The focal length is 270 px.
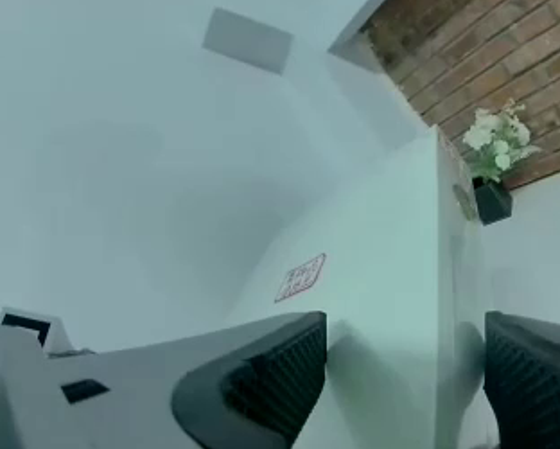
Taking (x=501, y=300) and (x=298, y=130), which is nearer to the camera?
(x=501, y=300)

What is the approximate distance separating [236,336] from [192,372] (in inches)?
0.85

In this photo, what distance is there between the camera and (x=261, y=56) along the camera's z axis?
0.744 m

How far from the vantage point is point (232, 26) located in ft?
2.126

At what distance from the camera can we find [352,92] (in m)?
0.682

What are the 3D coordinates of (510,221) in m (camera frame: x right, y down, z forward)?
(0.591, 0.016, 0.539)

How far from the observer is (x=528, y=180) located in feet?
1.841

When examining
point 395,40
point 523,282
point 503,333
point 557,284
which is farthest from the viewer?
point 395,40

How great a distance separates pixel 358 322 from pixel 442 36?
0.783m

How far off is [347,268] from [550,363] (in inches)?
4.02

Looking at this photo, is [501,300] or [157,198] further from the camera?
[157,198]

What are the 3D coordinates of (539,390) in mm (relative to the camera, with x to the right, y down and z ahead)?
(67, 54, 50)

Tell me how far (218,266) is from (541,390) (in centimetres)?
59.4

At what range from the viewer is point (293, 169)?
2.431ft

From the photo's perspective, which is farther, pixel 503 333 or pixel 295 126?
pixel 295 126

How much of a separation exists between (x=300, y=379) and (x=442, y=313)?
0.195ft

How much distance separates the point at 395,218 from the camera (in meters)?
0.125

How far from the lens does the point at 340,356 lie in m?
0.118

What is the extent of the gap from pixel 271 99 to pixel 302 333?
78.2cm

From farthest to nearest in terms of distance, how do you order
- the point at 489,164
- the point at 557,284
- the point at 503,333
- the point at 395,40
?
the point at 395,40, the point at 489,164, the point at 557,284, the point at 503,333

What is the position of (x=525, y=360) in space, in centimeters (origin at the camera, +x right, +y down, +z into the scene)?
(6.9, 4.7, 5.8)

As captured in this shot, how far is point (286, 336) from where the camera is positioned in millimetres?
96

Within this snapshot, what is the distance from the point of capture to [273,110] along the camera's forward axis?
76.9cm
